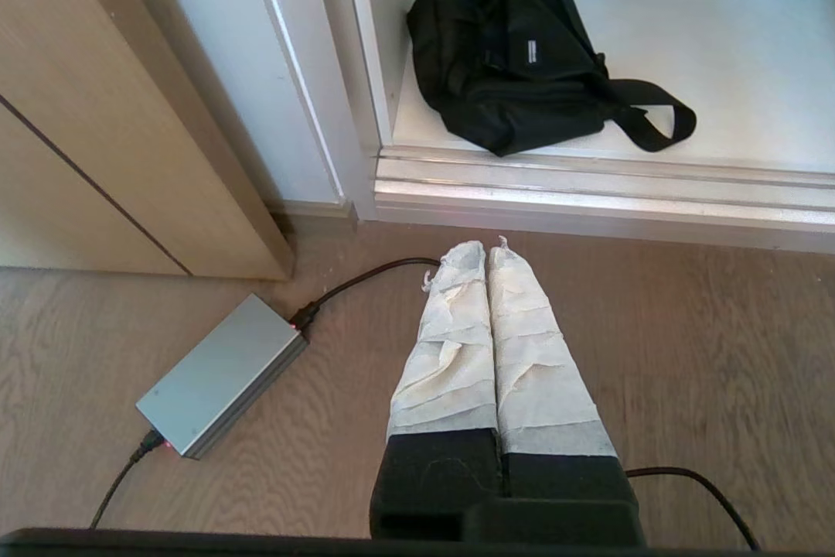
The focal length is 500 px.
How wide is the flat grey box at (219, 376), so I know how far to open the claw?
4.4 inches
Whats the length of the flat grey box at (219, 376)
8.6 inches
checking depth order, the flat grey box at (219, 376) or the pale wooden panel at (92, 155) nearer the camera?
The pale wooden panel
